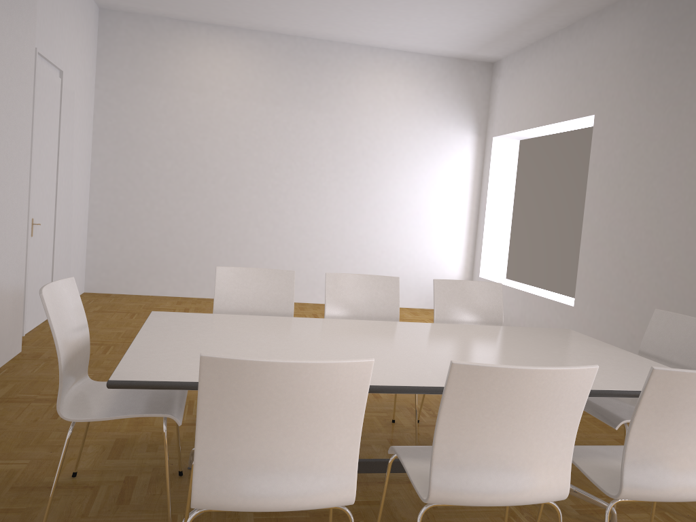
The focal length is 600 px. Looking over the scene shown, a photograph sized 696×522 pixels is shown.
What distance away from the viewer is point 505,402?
1776mm

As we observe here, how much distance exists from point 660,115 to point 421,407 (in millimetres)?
3282

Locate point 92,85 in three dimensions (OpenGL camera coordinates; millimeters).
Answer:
(-3086, 1972, -7287)

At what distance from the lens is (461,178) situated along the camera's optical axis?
333 inches

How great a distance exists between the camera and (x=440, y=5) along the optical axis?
20.5 feet

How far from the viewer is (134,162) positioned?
757 centimetres

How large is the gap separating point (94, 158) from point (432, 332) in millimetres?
5818

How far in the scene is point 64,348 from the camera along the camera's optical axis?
237 centimetres

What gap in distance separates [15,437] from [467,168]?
21.9ft

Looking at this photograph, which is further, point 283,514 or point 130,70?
point 130,70

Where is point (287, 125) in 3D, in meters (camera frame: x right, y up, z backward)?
(-0.79, 1.62, -7.92)

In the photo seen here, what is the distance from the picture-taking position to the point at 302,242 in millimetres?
8086

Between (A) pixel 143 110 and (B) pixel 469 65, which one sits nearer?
(A) pixel 143 110

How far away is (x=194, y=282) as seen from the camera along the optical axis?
25.7 feet

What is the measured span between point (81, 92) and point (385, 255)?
427 centimetres

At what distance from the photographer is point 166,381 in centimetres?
198

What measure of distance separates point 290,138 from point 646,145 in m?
4.34

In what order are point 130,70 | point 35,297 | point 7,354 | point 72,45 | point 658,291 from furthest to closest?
point 130,70, point 72,45, point 35,297, point 658,291, point 7,354

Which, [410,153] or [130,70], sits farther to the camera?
[410,153]

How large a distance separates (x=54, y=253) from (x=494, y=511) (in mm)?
4955

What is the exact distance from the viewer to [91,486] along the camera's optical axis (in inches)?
106

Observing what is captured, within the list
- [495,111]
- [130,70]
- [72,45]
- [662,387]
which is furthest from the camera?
[495,111]

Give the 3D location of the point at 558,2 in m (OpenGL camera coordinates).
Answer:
(2.06, 2.41, -5.90)
